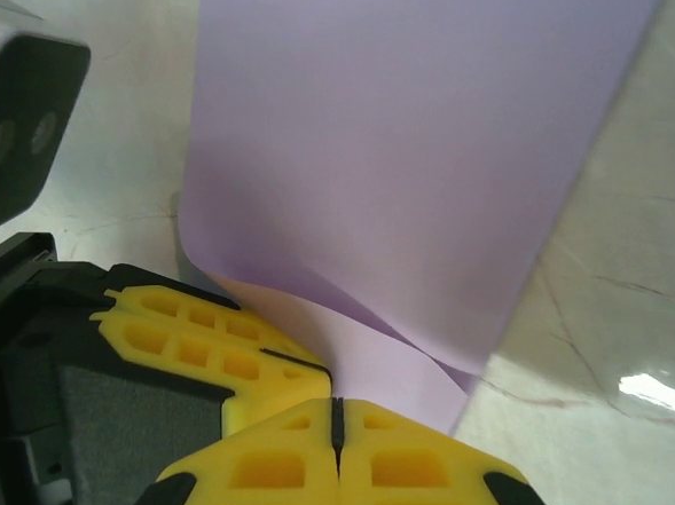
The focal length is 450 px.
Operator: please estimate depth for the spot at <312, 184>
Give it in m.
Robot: Roughly 0.115 meters.
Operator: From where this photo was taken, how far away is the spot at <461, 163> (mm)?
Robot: Roughly 93 millimeters.
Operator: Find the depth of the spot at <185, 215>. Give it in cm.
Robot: Roughly 14.7 centimeters.
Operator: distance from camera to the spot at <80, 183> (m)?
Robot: Roughly 0.176 meters.
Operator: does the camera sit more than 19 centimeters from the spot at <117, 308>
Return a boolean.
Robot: False
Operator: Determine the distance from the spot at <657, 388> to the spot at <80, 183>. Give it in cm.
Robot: Roughly 19.4 centimeters.
